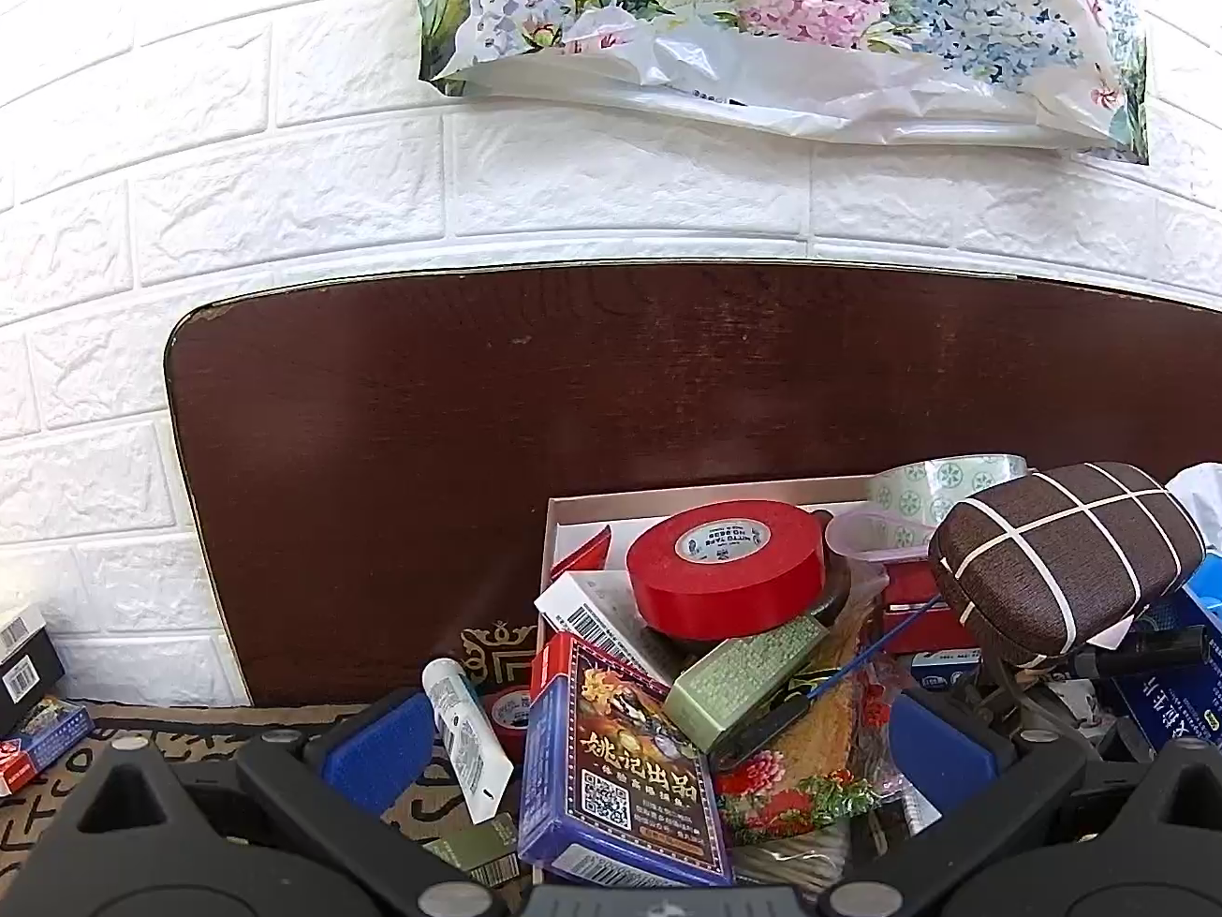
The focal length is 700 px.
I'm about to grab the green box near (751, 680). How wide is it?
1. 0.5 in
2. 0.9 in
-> 2
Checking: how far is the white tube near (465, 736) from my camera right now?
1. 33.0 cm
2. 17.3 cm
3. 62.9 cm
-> 1
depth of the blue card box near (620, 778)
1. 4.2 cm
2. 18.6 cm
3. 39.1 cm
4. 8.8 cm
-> 2
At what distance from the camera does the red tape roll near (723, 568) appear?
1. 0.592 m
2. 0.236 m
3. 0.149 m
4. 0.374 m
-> 2
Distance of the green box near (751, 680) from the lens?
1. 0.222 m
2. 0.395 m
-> 1
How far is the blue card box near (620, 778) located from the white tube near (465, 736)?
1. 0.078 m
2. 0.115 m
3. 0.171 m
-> 3
